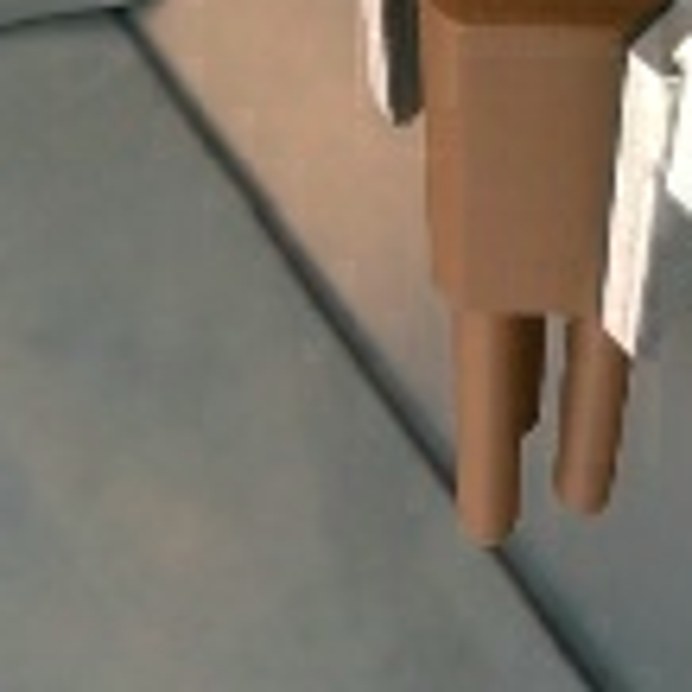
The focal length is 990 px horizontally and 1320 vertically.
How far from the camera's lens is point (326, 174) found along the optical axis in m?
0.419

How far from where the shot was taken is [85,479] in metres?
0.405

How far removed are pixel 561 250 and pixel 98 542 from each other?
30.3 centimetres

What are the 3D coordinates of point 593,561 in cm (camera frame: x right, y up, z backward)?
(9.5, -6.2, -37.0)

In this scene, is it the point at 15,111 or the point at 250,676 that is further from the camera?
the point at 15,111

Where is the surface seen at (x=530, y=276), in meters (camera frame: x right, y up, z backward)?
(0.025, 0.007, -0.132)

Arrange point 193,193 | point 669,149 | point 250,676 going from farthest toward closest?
point 193,193 > point 250,676 > point 669,149

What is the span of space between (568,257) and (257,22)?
1.055ft

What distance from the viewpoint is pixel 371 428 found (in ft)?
1.320

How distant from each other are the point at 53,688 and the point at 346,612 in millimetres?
109

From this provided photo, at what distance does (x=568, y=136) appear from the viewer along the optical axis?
11.6cm

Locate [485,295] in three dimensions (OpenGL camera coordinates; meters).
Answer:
(0.019, 0.005, -0.135)

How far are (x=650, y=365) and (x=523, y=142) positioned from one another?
247 mm

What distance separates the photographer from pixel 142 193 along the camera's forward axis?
44.2 cm

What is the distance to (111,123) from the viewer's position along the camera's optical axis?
0.453 meters

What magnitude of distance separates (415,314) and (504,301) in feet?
0.876

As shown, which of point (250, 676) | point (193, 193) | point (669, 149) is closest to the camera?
point (669, 149)

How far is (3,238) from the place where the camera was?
43.9 cm

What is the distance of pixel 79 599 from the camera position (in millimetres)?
392

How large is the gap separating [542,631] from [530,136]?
281 millimetres

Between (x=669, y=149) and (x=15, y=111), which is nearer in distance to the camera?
(x=669, y=149)

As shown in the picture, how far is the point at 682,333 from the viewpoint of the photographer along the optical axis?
13.30 inches

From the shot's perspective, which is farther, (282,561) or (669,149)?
(282,561)
